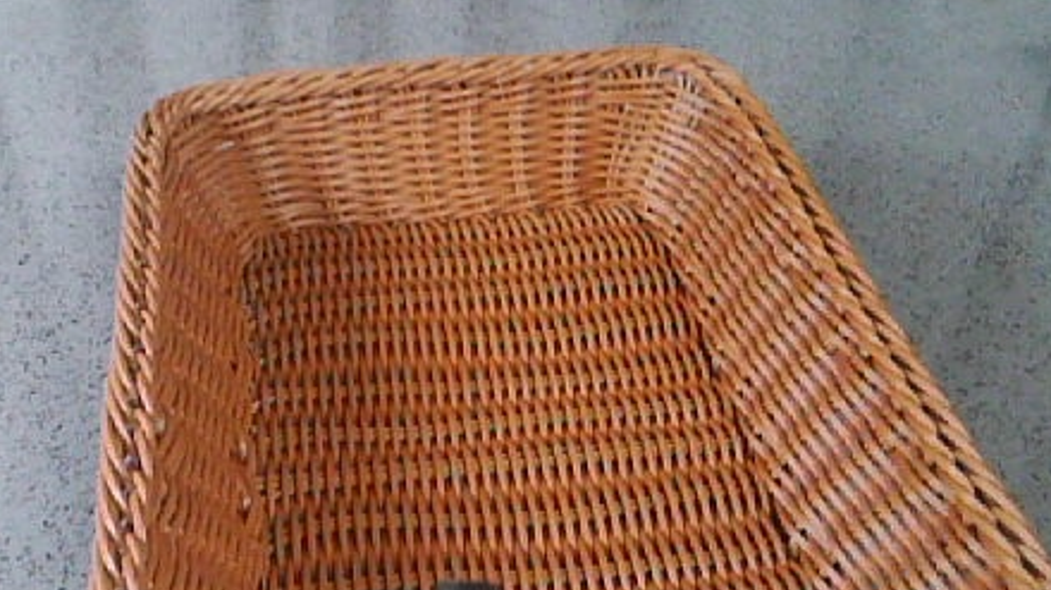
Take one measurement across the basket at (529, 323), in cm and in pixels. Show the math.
Physical span: about 24.0 cm
Edge pixels: (101, 488), (989, 468)
Span in the image = sqrt((989 - 101)^2 + (488 - 468)^2) = 888 px
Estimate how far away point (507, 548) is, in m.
0.366
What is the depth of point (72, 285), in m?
0.473
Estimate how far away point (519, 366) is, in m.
0.423
